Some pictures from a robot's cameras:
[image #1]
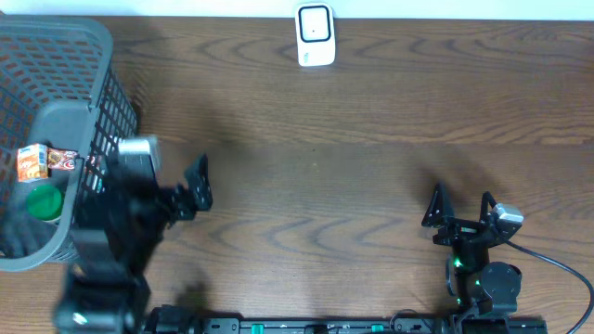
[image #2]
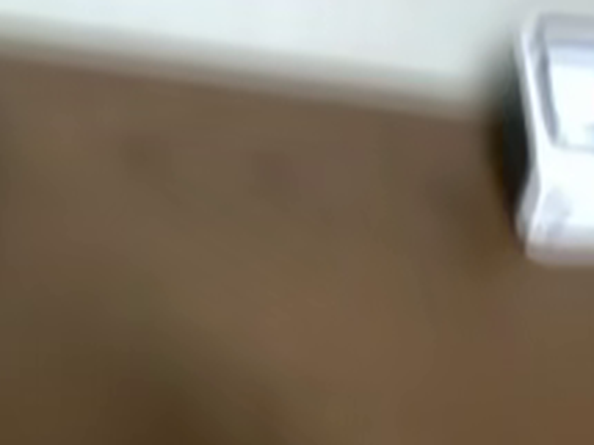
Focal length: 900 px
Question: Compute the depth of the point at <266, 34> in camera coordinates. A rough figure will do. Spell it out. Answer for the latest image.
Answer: Twenty-five inches.

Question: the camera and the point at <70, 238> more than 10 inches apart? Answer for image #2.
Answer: Yes.

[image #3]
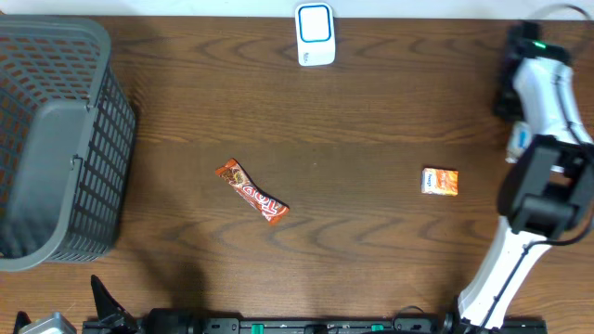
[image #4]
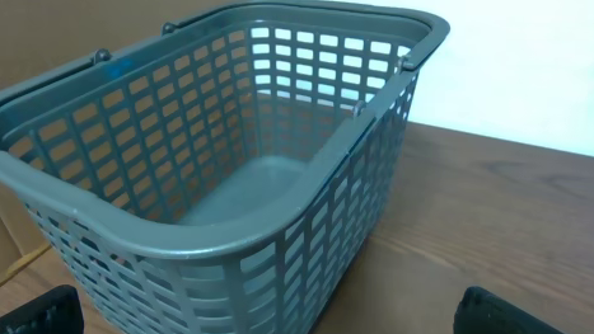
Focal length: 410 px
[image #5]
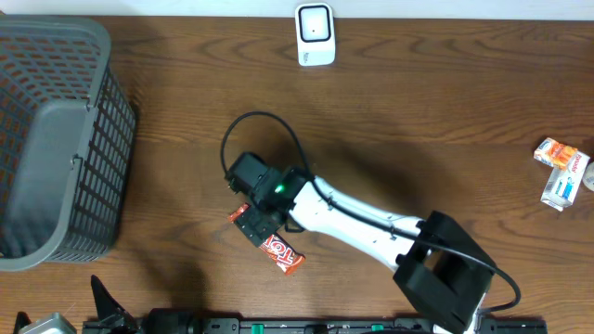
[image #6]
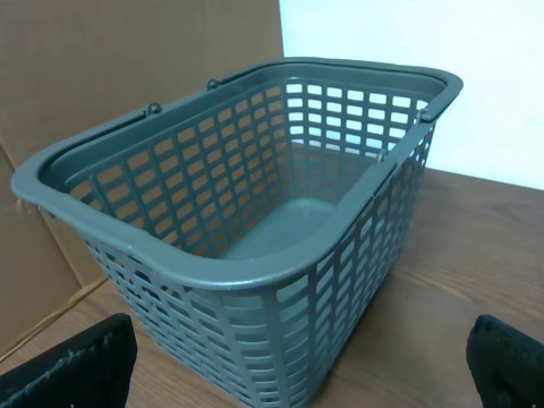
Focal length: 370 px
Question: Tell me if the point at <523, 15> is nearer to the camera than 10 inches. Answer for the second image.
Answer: No.

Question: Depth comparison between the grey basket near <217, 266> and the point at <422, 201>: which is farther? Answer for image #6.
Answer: The point at <422, 201>.

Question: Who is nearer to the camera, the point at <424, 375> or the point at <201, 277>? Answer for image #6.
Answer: The point at <201, 277>.

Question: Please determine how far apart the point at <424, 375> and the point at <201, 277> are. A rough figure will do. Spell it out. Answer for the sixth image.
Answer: Fourteen inches.

